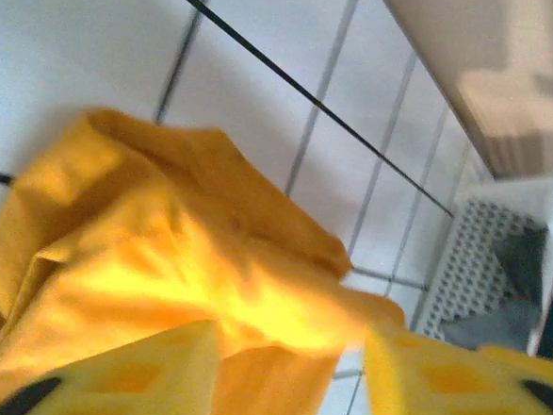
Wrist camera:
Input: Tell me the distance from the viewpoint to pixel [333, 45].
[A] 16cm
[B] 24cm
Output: [B] 24cm
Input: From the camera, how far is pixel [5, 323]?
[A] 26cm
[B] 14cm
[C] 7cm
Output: [B] 14cm
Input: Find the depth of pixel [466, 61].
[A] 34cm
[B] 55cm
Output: [A] 34cm
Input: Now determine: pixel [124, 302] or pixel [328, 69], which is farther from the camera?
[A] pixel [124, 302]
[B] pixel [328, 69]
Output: [B] pixel [328, 69]
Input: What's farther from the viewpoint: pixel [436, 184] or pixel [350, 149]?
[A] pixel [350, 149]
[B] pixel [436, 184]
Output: [B] pixel [436, 184]
